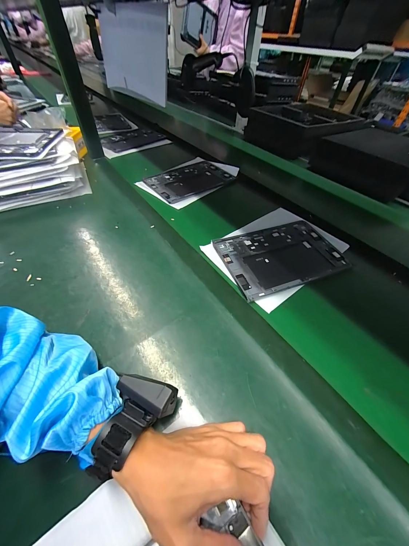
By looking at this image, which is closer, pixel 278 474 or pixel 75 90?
pixel 278 474

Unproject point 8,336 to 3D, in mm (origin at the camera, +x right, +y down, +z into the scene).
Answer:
(-235, 75, 255)

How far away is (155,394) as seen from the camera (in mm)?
240

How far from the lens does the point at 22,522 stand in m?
0.21

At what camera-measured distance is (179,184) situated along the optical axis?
25.81 inches

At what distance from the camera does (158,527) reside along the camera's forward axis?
0.18 m

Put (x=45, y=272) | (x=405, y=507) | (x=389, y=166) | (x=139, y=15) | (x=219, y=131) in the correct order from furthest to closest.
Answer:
(x=219, y=131) → (x=139, y=15) → (x=389, y=166) → (x=45, y=272) → (x=405, y=507)

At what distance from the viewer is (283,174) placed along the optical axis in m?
0.82

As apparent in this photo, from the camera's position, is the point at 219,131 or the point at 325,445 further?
the point at 219,131

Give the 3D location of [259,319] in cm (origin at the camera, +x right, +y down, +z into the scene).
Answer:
(9.3, 7.8, 35.6)

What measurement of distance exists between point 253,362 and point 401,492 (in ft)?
0.62

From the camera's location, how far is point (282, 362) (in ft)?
1.02

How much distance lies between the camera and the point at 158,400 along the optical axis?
0.23 meters

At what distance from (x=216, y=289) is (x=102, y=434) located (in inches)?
9.98

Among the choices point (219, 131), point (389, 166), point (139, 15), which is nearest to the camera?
point (389, 166)

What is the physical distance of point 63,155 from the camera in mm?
548

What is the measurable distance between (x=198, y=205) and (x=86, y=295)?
0.36 meters

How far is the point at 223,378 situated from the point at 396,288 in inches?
15.23

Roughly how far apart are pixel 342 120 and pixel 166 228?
0.94m

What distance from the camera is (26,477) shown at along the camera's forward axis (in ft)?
0.77

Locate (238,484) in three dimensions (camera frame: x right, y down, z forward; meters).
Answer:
(0.030, 0.184, 0.186)

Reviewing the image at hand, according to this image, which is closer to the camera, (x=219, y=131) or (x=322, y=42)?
(x=219, y=131)

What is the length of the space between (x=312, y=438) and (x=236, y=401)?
0.312 feet
